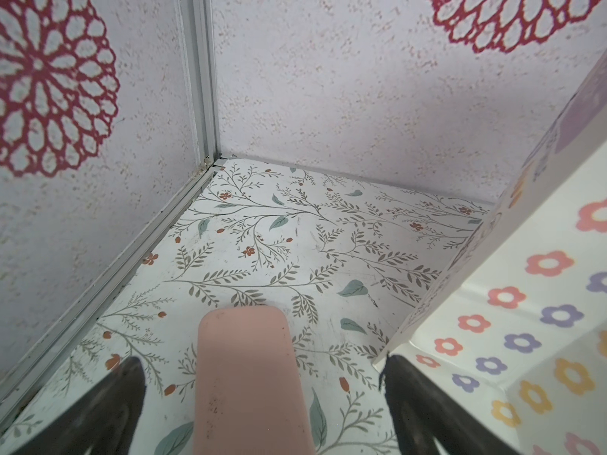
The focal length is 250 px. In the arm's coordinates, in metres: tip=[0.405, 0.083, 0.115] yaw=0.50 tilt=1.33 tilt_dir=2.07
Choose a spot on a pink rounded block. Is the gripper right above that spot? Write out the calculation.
Pink rounded block: pixel (244, 393)
Going straight down, the gripper lands at: (263, 433)
Offset right in the picture ≈ -0.011 m
Offset up in the picture ≈ 0.019 m
Picture right, in the arm's axes = (cos(yaw), sin(yaw)) = (cos(0.50), sin(0.50)) = (0.878, 0.479)
Picture up, in the arm's axes = (-sin(yaw), cos(yaw)) = (-0.479, 0.878)
Move = offset right · picture right + offset up · picture up = -0.011 · (0.878, 0.479) + 0.019 · (-0.479, 0.878) = (-0.019, 0.011) m
Target = tip + move = (0.405, 0.083) + (-0.019, 0.011) = (0.386, 0.094) m
Distance to move = √((-0.019)² + 0.011²) = 0.022 m
Lined up (within 0.02 m)? 0.022 ≥ 0.02, so no
